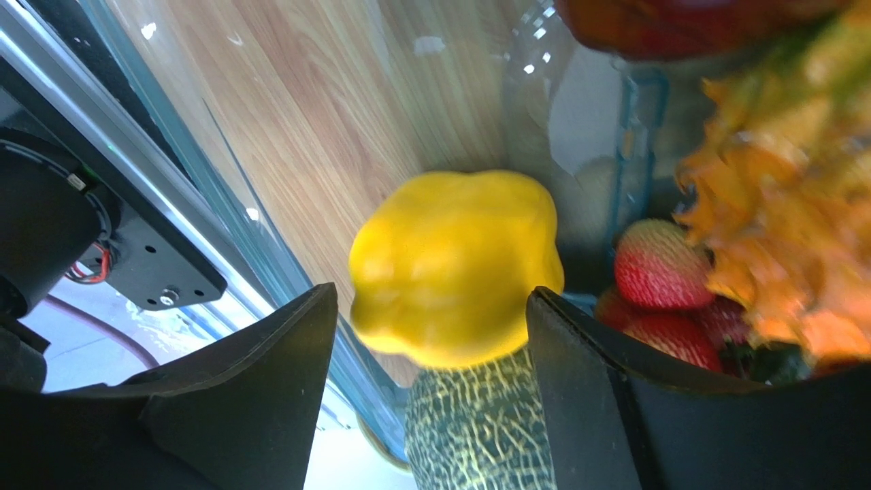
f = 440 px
Q1. Find the netted green melon. Give the pixel, then the depth in cm.
A1. <480, 429>, 17.0 centimeters

Q2. Point to a yellow pepper.
A2. <454, 265>

